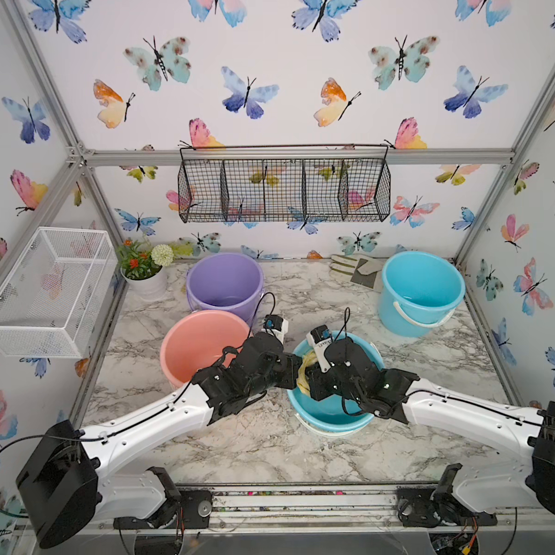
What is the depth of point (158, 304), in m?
1.120
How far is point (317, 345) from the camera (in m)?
0.738
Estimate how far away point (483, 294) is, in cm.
114.7
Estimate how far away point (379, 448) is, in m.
0.840
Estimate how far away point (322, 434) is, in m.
0.739
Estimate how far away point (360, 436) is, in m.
0.857
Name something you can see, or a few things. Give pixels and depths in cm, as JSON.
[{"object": "potted flower plant", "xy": [142, 268], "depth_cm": 102.0}]
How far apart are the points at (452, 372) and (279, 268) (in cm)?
62.2
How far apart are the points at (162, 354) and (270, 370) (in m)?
0.305
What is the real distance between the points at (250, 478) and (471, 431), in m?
0.508
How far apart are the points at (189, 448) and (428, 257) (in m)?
0.815
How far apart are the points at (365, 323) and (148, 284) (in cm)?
67.5
